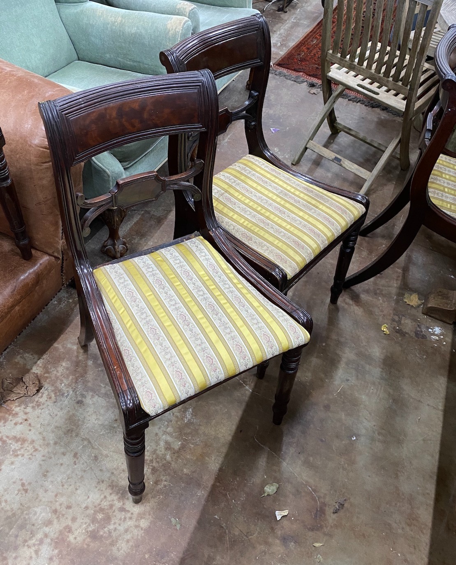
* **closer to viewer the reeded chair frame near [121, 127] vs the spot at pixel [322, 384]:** the reeded chair frame near [121, 127]
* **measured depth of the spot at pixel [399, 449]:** 1.71 metres
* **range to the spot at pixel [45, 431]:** 1.66 metres
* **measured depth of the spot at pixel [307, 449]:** 1.69 metres
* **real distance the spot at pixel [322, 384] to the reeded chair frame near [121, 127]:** 0.93 metres
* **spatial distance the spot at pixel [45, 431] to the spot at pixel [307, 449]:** 0.68 metres
